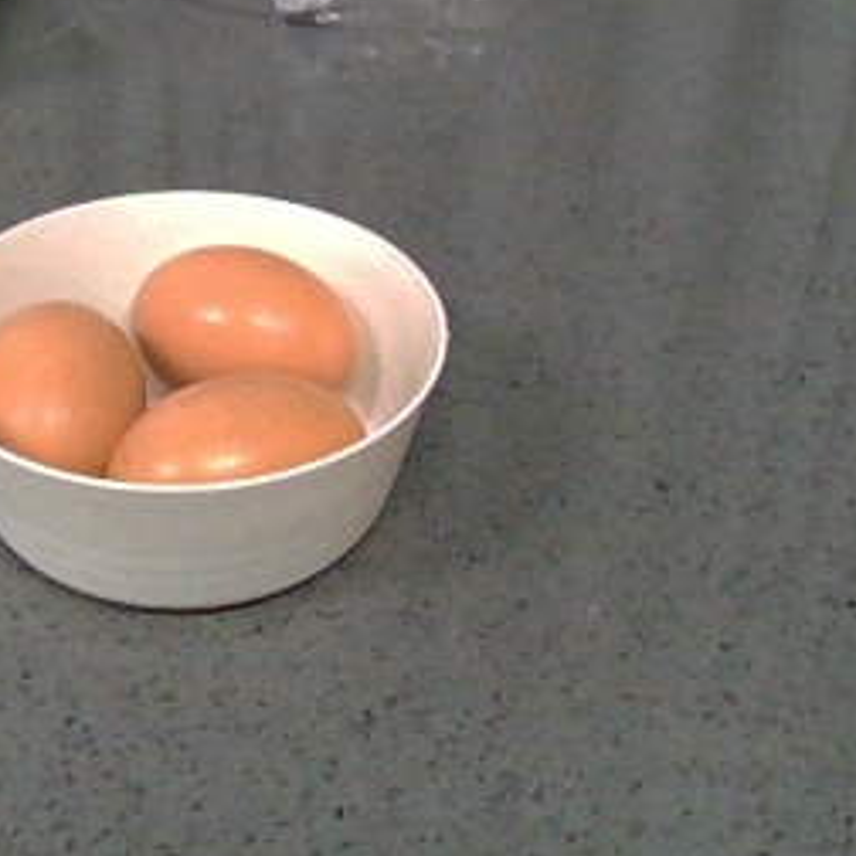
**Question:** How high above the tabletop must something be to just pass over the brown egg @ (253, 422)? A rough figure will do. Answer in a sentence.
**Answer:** The top of the brown egg @ (253, 422) is 5 centimeters above the tabletop.

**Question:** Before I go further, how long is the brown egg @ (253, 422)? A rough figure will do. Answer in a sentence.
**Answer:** At its longest, the brown egg @ (253, 422) measures roughly 5 centimeters.

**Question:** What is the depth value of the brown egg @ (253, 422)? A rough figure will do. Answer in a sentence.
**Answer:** The camera is separated from the brown egg @ (253, 422) by 28 centimeters.

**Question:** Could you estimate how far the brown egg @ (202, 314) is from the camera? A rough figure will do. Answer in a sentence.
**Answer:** The range from the camera to the brown egg @ (202, 314) is 32 centimeters.

